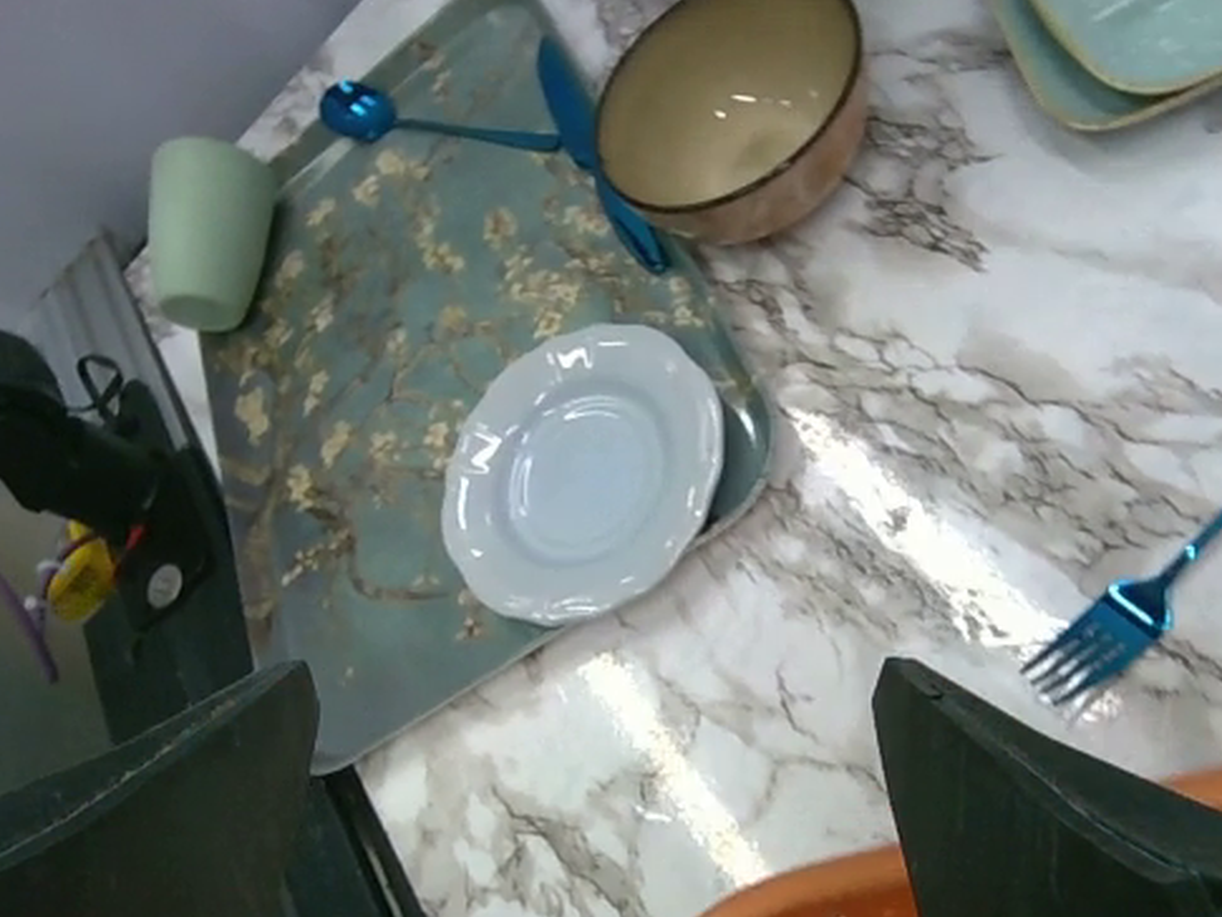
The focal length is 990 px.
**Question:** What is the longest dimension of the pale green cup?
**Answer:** about 12.1cm

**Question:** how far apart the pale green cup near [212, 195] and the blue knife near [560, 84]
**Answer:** about 23.7cm

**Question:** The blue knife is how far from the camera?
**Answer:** about 58.0cm

